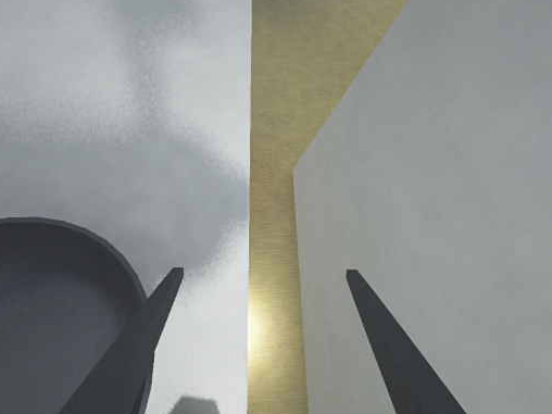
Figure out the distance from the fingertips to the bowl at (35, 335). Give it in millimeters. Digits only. 160
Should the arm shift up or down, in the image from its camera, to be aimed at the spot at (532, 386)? down
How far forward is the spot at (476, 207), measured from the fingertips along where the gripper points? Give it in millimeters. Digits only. 128
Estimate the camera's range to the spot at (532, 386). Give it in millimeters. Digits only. 205
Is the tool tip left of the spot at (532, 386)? yes
